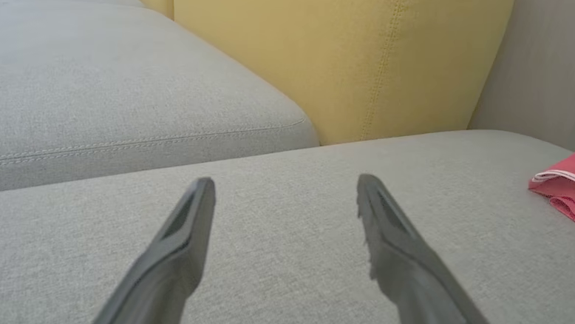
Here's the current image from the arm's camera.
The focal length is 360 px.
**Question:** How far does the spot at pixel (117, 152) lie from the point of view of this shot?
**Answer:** around 43.5 cm

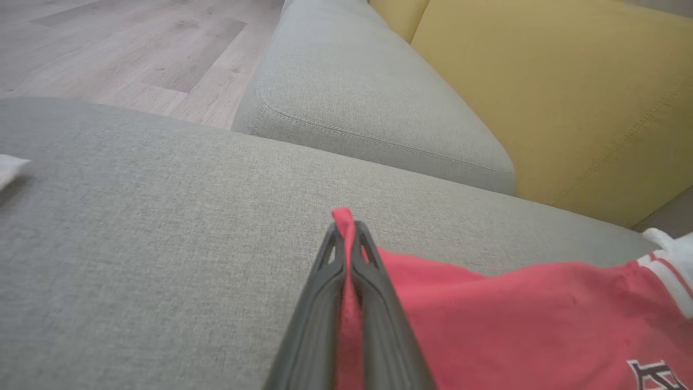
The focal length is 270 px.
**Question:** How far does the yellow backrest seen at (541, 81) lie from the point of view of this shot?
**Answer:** around 58.4 cm

